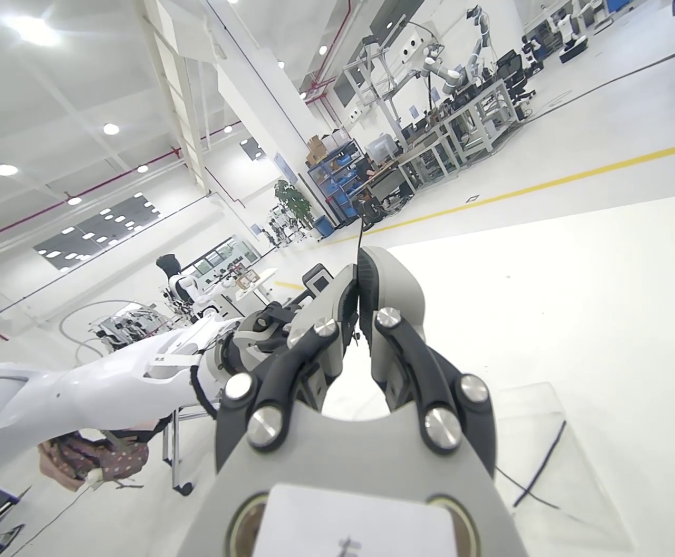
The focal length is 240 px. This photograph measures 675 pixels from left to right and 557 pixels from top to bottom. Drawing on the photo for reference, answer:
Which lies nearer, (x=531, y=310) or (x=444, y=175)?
(x=531, y=310)

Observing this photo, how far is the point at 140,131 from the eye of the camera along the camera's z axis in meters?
5.24

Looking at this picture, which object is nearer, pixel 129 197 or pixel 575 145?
pixel 575 145

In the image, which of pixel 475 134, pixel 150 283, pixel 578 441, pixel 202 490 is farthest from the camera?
pixel 150 283

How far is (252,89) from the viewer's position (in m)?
4.13

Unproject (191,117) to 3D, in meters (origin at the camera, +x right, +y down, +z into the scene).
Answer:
(-3.424, -2.944, 4.835)

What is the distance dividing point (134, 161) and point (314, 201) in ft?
15.81

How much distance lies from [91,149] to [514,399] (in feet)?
24.97

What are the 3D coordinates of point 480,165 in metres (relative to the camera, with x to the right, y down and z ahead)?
(1.717, -1.329, 3.269)

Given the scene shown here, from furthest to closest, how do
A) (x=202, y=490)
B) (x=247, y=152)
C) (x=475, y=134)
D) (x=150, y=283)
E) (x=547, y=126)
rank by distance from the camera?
(x=247, y=152) → (x=150, y=283) → (x=475, y=134) → (x=547, y=126) → (x=202, y=490)

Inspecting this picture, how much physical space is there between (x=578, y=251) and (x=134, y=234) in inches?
305.30

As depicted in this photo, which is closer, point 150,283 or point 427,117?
point 427,117

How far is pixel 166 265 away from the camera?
2.50 meters

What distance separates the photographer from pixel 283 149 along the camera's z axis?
4339mm

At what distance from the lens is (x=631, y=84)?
2.44 m

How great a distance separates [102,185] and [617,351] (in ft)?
27.51

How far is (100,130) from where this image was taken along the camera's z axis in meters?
4.63

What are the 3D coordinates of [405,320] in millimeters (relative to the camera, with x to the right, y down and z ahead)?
(18, 22, 87)

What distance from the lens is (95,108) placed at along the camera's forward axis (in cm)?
426.2

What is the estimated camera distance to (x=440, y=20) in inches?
175.18

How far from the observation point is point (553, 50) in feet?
14.62

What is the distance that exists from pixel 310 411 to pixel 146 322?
6.17m

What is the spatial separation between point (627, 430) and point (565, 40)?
6.60m
